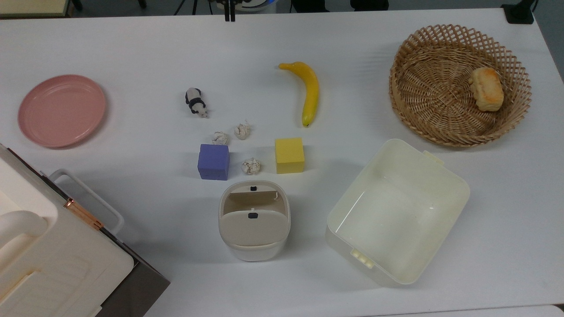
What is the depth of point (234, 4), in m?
0.618
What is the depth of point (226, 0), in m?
0.610
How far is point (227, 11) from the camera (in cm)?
63.2
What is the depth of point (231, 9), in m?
0.628
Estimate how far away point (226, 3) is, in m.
0.616
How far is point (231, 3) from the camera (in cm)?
62.2
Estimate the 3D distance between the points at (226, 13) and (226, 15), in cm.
0.4
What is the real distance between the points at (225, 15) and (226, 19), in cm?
0.9
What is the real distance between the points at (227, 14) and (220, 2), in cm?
2.7
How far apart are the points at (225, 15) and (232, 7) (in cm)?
2.1
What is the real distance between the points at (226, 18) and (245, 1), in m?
0.050
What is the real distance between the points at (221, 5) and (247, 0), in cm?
4.6
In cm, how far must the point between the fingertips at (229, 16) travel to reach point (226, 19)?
1.3
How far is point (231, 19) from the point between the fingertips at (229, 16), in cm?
1.3
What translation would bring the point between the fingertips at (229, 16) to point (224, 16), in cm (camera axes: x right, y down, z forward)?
-0.6, 0.3, -1.1
